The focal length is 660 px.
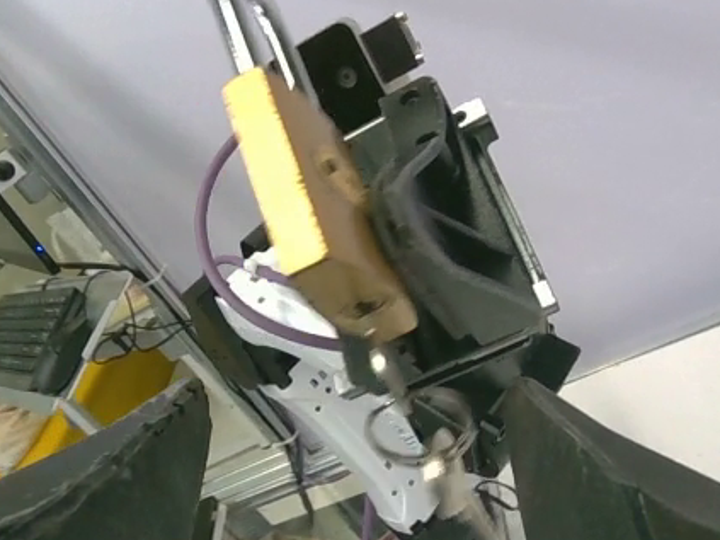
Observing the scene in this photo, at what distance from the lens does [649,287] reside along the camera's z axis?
2.833 ft

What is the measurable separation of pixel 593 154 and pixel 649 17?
0.498 ft

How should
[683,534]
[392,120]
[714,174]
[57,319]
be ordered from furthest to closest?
[57,319], [714,174], [392,120], [683,534]

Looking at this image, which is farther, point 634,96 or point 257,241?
point 634,96

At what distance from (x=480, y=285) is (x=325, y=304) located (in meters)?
0.05

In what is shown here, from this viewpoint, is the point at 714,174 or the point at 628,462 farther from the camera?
the point at 714,174

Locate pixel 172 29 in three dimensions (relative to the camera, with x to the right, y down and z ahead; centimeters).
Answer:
(-20.1, -25.7, 72.5)

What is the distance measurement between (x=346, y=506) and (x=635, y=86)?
690mm

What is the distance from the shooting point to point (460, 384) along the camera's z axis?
32.4 centimetres

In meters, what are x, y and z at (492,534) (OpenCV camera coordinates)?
(0.140, 0.278, 0.679)

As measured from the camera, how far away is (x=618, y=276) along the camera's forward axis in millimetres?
858

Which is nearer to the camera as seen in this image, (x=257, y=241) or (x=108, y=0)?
(x=257, y=241)

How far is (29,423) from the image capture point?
2588 millimetres

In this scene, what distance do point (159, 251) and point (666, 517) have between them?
0.85 metres

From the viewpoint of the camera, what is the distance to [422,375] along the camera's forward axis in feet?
0.69

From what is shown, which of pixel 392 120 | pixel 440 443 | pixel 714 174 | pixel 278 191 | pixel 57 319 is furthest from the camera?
pixel 57 319

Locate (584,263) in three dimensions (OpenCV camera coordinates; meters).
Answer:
(0.288, -0.008, 0.849)

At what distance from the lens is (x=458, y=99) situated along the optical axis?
74.9 cm

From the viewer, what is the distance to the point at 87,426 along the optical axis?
7.917 feet

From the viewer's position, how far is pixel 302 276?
0.392 feet

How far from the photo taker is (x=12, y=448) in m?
2.53

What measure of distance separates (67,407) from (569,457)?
8.575 feet
